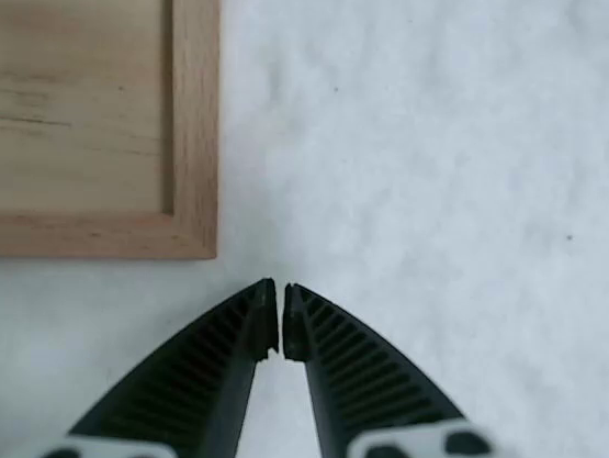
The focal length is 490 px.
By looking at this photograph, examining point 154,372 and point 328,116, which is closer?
point 154,372

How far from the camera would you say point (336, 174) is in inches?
4.81

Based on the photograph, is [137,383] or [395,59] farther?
[395,59]

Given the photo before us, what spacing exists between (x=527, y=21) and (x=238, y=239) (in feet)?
0.29

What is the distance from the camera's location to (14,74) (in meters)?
0.11

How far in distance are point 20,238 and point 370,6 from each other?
97 mm

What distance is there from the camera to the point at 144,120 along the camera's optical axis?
0.374 ft

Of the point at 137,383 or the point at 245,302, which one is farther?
the point at 245,302

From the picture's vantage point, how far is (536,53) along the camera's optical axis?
0.12 m

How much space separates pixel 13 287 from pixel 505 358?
12.9 cm

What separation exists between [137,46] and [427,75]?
0.221ft

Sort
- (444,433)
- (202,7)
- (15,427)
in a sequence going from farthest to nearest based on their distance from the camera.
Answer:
(15,427) → (202,7) → (444,433)

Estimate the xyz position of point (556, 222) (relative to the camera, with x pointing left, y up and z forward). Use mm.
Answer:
(-65, 2, 128)

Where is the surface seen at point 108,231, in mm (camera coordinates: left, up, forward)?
(46, -1, 116)

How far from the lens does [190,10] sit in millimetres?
108

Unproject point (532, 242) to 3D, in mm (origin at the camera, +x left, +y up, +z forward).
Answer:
(-60, -3, 129)

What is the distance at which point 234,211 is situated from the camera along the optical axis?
123 mm

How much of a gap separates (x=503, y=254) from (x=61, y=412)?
122mm

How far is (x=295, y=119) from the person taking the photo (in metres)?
0.12

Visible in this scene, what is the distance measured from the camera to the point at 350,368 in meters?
0.10

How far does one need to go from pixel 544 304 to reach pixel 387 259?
0.147 feet

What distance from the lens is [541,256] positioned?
0.13 metres

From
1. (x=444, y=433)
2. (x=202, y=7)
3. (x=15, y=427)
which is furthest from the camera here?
(x=15, y=427)
